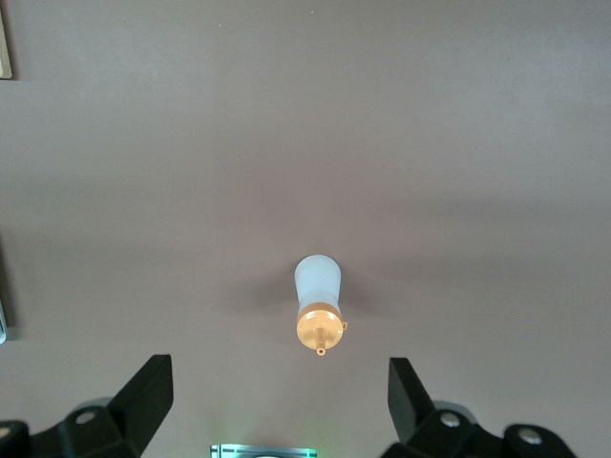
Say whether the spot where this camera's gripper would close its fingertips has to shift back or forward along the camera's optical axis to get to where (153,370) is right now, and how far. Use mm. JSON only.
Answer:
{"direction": "back", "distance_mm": 30}

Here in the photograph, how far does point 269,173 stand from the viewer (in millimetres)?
525

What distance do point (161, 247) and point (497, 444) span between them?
0.535m

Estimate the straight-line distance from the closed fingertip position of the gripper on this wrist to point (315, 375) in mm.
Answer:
499

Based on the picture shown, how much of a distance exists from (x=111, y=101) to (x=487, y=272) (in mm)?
599

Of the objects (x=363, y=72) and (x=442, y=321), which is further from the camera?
(x=442, y=321)

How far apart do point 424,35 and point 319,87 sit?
14.9 cm

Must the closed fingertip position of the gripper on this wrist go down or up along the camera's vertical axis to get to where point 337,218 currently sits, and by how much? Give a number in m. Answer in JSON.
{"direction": "up", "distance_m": 0.077}

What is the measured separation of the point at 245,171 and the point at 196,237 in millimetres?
126

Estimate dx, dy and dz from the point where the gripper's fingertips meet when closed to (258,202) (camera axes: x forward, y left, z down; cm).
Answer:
(37.3, 6.1, -10.0)

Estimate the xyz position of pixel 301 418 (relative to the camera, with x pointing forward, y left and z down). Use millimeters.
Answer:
(654, 12, 334)

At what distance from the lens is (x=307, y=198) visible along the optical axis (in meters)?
0.535

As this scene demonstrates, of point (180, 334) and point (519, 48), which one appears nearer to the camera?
point (519, 48)

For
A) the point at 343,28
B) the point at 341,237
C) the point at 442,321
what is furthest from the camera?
the point at 442,321

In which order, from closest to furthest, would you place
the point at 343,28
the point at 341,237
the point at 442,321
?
the point at 343,28
the point at 341,237
the point at 442,321

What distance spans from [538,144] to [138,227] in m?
0.587

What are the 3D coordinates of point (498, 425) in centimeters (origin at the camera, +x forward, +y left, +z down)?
(65.4, -34.2, 34.8)

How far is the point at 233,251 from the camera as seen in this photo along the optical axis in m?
0.560

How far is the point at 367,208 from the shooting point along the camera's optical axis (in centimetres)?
53.9

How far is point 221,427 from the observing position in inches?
26.04

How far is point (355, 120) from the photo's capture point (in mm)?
503

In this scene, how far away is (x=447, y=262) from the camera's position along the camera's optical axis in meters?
0.563

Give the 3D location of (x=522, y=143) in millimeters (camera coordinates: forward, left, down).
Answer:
(510, -299, -121)

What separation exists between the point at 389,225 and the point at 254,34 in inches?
12.52

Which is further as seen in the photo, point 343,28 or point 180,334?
point 180,334

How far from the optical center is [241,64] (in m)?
0.483

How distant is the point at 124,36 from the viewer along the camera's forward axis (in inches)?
18.68
